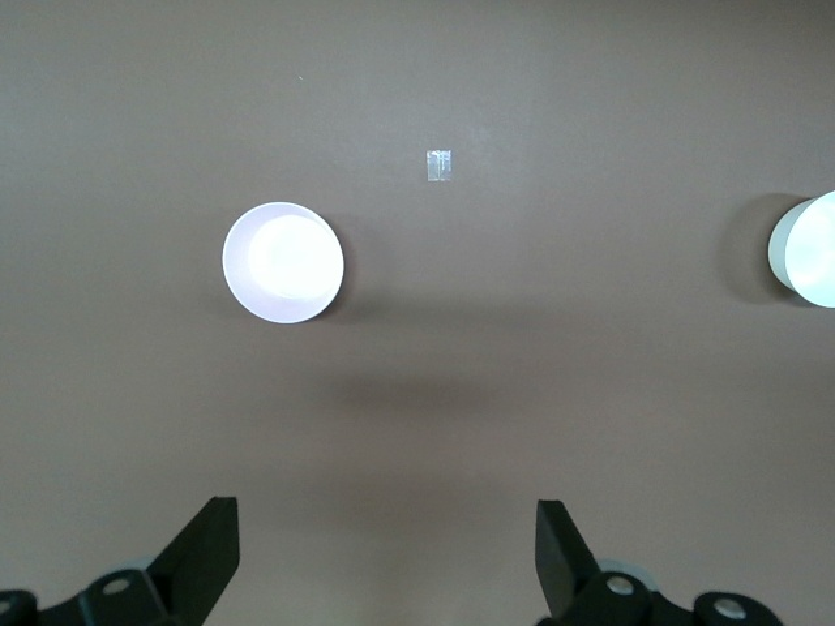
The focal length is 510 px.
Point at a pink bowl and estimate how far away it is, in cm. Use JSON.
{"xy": [283, 262], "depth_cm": 54.4}
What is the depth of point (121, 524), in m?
0.618
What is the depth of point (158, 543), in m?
0.622
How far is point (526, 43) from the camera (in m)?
0.495
